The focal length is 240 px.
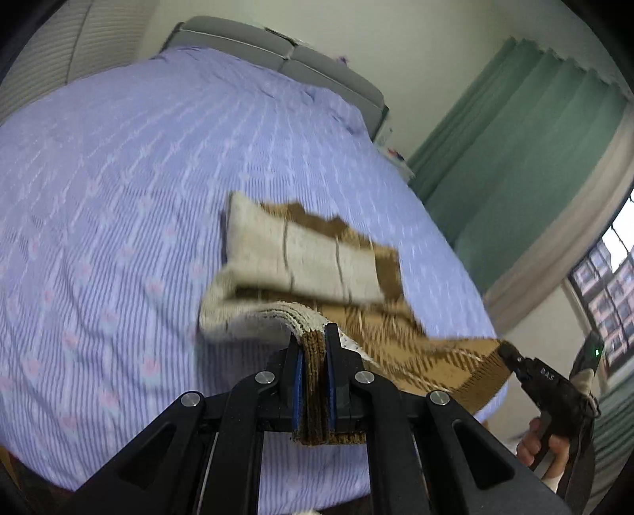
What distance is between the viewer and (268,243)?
0.336m

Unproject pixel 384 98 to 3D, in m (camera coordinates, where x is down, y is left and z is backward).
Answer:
(-1.594, -0.663, -1.797)

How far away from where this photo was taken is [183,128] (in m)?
0.450

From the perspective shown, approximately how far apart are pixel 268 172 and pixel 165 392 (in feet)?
1.519

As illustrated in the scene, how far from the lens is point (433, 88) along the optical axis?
165.5 centimetres

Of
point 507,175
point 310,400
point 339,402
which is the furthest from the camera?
point 507,175

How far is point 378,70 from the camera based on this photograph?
5.196 feet

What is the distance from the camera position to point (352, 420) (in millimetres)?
62

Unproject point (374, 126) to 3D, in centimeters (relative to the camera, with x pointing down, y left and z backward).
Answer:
(-120.1, -51.3, -175.0)

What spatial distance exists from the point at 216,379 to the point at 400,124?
2542 millimetres

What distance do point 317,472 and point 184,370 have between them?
20.6 centimetres

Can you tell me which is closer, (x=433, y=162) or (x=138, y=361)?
(x=138, y=361)

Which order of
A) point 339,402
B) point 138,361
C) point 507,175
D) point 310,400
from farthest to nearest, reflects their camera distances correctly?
point 507,175, point 138,361, point 310,400, point 339,402

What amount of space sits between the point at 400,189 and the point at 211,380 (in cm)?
102.2

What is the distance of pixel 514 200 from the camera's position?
117.6cm

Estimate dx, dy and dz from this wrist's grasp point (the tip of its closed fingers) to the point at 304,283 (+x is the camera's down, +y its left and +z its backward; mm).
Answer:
(-15, 13, -200)

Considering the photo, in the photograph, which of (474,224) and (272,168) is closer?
(272,168)

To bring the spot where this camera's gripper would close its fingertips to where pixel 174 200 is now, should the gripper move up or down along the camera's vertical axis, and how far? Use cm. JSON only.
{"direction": "up", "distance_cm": 14.3}

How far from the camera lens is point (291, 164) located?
578 mm

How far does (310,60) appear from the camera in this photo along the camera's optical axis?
1.361 m

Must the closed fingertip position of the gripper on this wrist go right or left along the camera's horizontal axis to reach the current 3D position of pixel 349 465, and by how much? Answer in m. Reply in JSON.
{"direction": "right", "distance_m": 0.049}

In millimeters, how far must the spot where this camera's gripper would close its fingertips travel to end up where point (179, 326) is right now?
201

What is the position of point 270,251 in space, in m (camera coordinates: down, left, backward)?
(-0.024, 0.059, -0.331)

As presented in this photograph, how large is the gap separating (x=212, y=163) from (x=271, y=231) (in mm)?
220

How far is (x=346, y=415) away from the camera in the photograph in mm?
62

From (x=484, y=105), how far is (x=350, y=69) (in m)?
1.198

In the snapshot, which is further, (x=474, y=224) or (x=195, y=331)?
(x=474, y=224)
